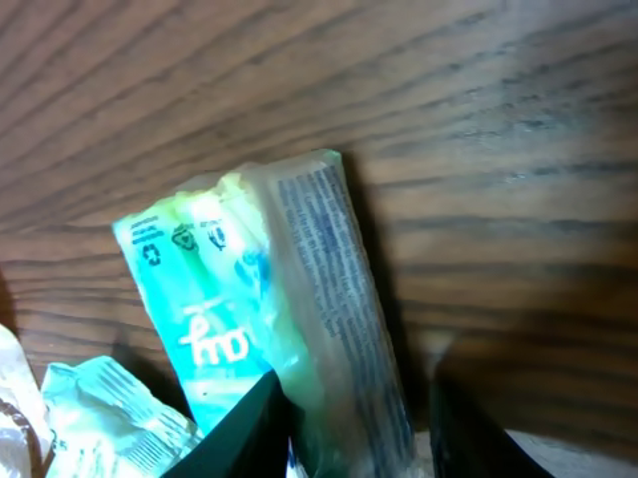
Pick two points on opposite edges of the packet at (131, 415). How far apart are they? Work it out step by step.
Actual size ≈ 4.2 cm
Edge pixels: (51, 418), (182, 414)
Size in the image = √((182 − 51)² + (418 − 414)²) = 131 px
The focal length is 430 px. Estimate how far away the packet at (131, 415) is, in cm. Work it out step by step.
Depth = focal length × actual size / size in the image = 430 × 4.2 / 131 = 13.8 cm
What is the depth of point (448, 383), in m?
0.09
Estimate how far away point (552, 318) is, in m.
0.08
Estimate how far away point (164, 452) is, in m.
0.13
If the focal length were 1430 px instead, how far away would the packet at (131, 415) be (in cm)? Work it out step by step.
Depth = focal length × actual size / size in the image = 1430 × 4.2 / 131 = 45.8 cm
